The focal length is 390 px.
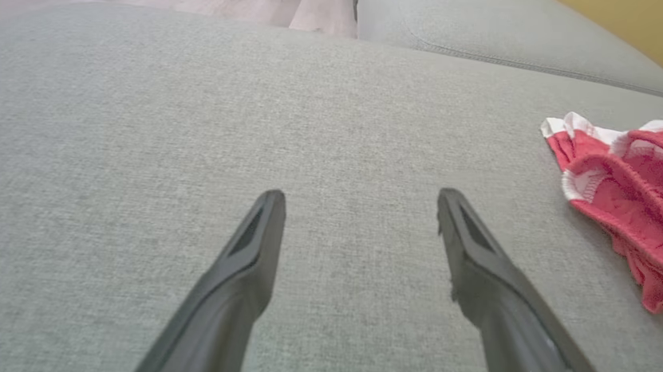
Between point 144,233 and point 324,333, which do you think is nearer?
point 324,333

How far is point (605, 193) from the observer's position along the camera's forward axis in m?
0.20

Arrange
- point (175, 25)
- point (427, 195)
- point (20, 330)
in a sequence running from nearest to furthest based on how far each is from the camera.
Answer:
point (20, 330) < point (427, 195) < point (175, 25)

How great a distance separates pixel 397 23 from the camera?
696 mm

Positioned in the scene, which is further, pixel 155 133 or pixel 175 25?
pixel 175 25

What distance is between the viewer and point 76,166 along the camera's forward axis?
19.8cm

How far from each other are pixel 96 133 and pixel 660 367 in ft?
0.98

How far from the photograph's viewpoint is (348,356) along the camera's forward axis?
0.15 m

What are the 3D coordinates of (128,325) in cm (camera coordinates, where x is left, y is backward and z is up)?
(7.4, -14.7, -5.1)

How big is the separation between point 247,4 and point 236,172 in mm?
1696

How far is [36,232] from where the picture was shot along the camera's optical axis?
0.555ft

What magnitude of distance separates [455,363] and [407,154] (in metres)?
0.12

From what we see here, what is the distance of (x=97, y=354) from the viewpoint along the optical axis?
0.14 metres

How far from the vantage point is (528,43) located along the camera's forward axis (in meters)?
0.62

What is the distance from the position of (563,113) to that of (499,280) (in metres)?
0.30

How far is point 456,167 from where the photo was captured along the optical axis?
9.23 inches

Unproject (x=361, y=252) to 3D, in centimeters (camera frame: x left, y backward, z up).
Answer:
(-1.4, -18.0, -3.1)

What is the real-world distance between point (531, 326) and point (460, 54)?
1.973ft

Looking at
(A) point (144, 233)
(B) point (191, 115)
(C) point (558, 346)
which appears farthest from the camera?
(B) point (191, 115)

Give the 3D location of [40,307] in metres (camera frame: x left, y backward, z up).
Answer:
(0.106, -0.148, -0.044)

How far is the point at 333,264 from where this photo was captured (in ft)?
0.57

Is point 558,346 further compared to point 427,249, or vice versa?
point 427,249
